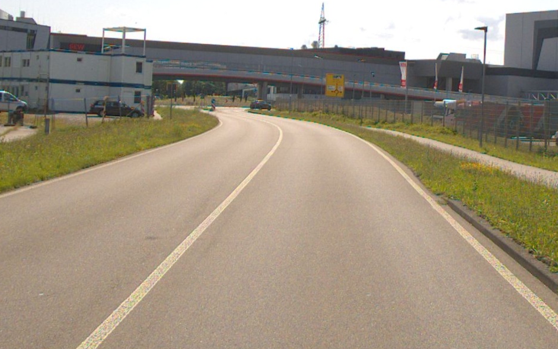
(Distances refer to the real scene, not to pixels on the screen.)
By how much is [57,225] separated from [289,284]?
14.9 ft

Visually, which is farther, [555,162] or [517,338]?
[555,162]

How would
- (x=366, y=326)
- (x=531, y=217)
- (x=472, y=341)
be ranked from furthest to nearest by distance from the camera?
(x=531, y=217) > (x=366, y=326) > (x=472, y=341)

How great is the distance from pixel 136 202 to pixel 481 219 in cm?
537

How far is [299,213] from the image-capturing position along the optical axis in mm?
13512

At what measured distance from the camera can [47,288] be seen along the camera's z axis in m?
8.20

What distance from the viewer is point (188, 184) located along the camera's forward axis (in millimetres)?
18114

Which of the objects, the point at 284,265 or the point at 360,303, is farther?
the point at 284,265

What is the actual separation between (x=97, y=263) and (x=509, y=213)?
5.60 m

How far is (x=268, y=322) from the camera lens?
6848 millimetres

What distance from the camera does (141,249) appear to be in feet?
33.4

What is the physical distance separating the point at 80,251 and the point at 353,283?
3146mm

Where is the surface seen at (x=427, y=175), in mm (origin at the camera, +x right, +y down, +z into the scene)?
(3049, 30, 19580)

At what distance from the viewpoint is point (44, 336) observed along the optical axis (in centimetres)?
652

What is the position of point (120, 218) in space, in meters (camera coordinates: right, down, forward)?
(-2.09, 0.54, 12.91)

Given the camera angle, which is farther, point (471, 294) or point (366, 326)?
point (471, 294)

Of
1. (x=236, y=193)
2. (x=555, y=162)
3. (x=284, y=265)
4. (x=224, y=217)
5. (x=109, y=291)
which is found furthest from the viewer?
(x=555, y=162)

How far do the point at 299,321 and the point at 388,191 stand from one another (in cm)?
1061

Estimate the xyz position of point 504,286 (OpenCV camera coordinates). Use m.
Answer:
(1.96, 0.93, 8.29)

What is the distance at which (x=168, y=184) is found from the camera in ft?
59.0

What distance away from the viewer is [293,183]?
18.6m

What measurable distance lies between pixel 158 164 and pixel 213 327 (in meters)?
17.2

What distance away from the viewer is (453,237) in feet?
37.1
